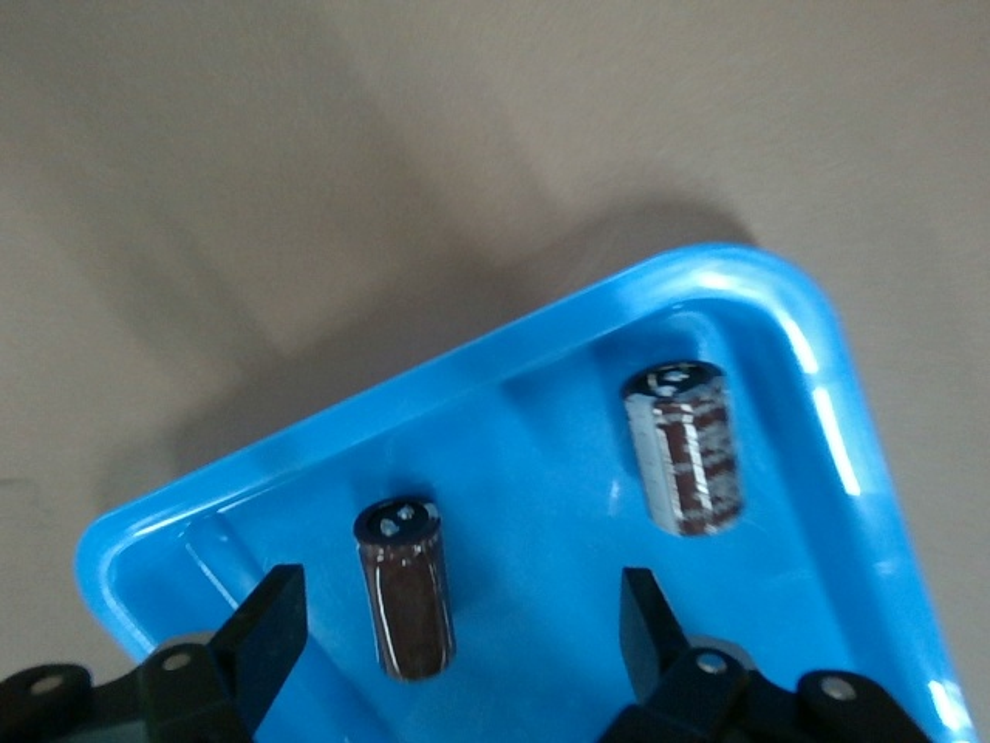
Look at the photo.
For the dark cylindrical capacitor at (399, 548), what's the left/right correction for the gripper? 2 centimetres left.
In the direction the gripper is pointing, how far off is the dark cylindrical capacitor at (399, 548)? 3 centimetres.
